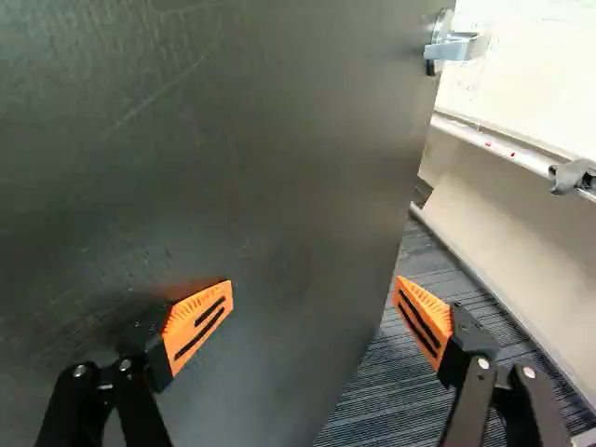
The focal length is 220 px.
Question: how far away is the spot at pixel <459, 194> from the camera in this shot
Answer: Around 123 centimetres.

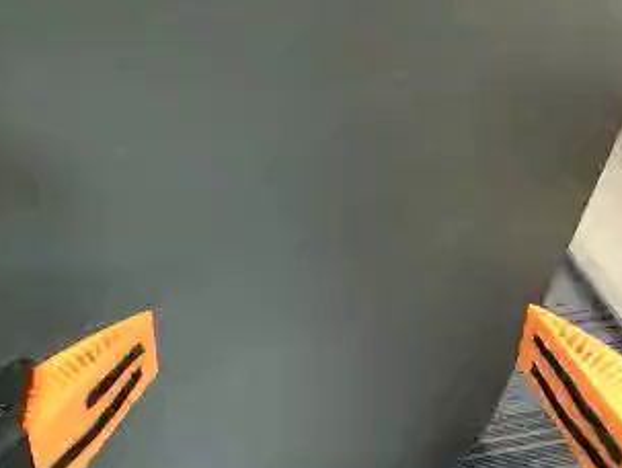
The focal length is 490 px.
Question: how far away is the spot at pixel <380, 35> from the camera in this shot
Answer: Around 26 centimetres.

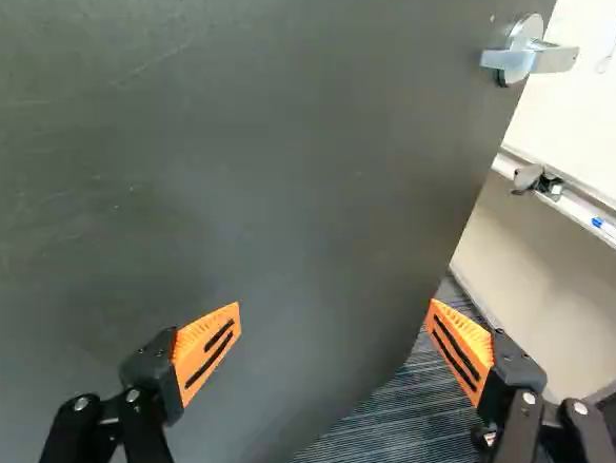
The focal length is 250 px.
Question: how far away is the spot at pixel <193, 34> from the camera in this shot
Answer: Around 18 centimetres.

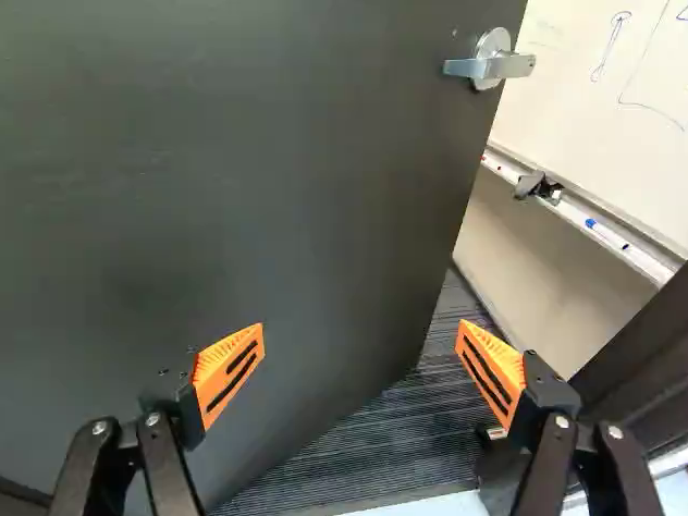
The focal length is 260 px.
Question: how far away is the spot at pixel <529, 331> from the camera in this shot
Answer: Around 102 centimetres.

